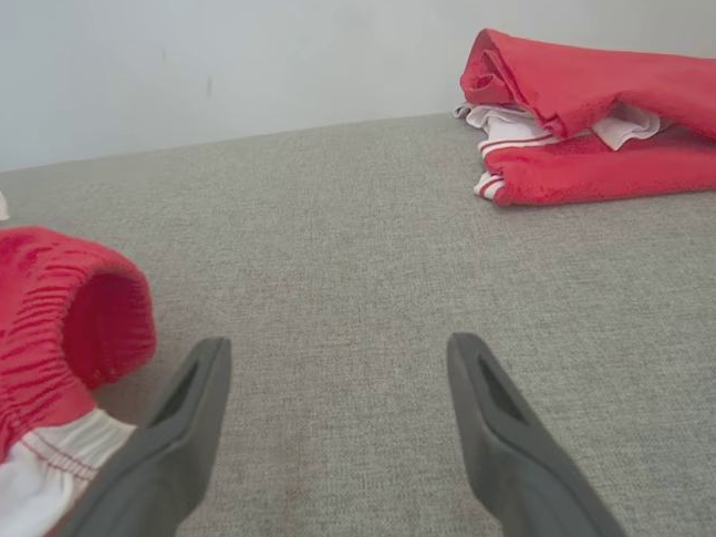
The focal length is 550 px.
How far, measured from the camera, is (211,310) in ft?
0.716

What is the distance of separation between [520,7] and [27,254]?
504 mm

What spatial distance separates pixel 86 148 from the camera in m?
0.588

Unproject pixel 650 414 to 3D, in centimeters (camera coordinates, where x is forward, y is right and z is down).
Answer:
(16.1, 8.9, 4.4)

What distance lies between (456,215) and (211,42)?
38.6 cm

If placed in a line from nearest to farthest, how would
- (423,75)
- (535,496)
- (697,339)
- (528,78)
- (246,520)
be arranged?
(535,496) < (246,520) < (697,339) < (528,78) < (423,75)

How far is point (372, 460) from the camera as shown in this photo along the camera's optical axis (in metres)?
0.156

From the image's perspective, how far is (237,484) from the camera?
15.3 cm

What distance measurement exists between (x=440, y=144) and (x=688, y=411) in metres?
0.225

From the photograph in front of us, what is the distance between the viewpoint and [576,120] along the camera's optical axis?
27.0 centimetres

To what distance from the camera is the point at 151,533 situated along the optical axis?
7.1cm

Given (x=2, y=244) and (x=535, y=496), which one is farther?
(x=2, y=244)

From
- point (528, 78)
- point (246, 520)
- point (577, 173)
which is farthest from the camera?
point (528, 78)

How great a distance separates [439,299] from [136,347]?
11.2cm

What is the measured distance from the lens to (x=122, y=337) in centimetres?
18.8

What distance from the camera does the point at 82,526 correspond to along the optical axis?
0.217ft

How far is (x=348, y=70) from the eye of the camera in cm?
56.0

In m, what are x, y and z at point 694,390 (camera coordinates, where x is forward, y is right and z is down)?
(0.167, 0.106, 0.038)

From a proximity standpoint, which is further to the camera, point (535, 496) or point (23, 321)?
point (23, 321)

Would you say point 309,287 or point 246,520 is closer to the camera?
point 246,520

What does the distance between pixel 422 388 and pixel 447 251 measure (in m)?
0.079

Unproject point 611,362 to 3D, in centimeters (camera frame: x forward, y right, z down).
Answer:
(17.9, 8.4, 3.1)

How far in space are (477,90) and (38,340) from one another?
29.2cm
